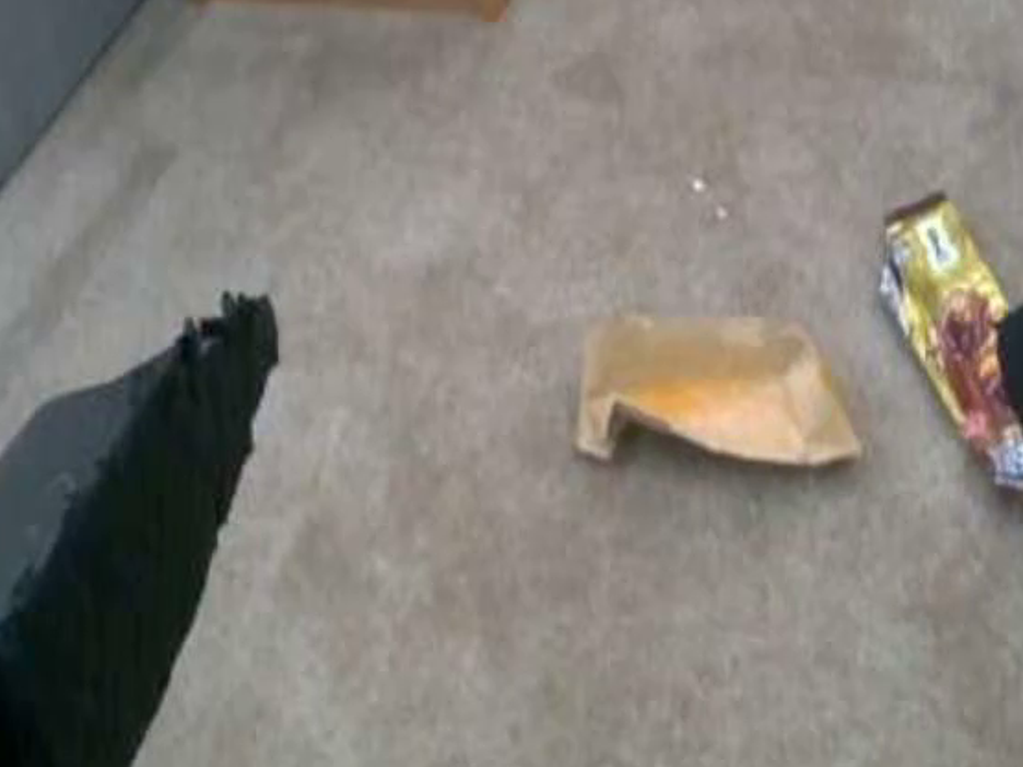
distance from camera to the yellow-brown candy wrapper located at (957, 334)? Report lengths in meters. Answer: Approximately 0.603 m.
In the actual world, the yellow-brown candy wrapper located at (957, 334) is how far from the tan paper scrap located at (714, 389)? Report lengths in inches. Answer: Straight line: 6.9 in.
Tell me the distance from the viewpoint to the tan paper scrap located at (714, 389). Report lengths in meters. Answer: It's about 0.566 m away.
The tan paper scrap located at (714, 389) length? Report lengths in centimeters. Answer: That's around 16.4 cm.
